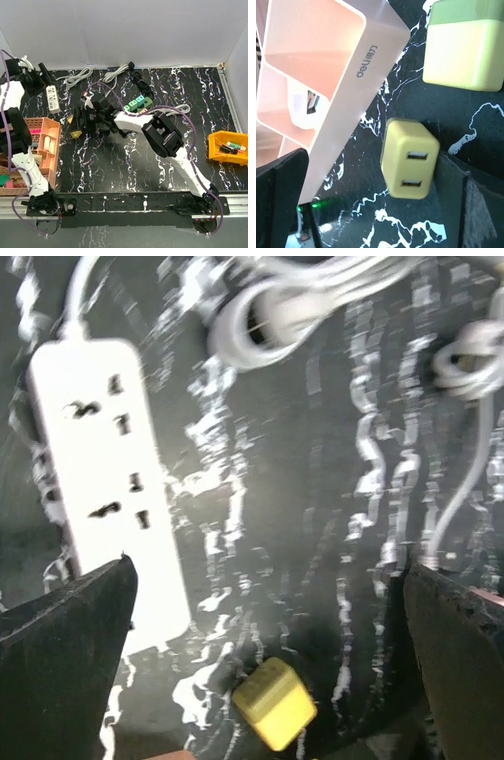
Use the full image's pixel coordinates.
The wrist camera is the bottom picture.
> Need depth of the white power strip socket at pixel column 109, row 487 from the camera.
23.0 cm
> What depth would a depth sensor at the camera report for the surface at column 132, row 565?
14.9 cm
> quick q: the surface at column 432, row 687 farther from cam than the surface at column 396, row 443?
No
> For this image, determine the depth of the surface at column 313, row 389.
32.1 cm
